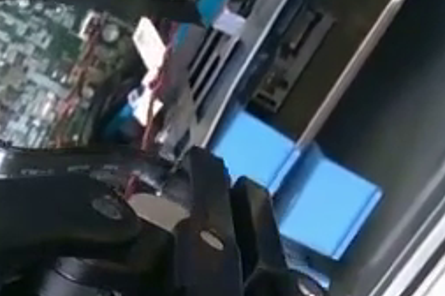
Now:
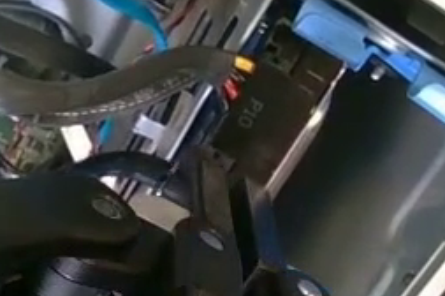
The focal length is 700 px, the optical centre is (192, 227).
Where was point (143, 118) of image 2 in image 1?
[225, 11]
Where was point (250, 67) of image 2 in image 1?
out of view
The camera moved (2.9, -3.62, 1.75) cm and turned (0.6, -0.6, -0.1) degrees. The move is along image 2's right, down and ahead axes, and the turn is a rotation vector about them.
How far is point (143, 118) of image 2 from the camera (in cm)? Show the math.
Match in image 1: (225, 11)
Lens distortion: small
Without the rotation = (225, 11) rotated by (-0.6, 0.6, 0.1) degrees = (233, 19)
Parallax in y = 19 - 118 = -99 px
Pixels from centre = 19 - 227 = -208 px
Depth = (focal length * move down - pixels from centre * move ahead) / parallax = (700 * (-3.62) - (-208) * 1.75) / (-99) = (-2534 - (-364)) / (-99) = -2170 / (-99) = 21.9 cm
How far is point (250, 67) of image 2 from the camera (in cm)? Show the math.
Match in image 1: out of view, so can't triangulate
Depth by eye ≈ 15.7 cm
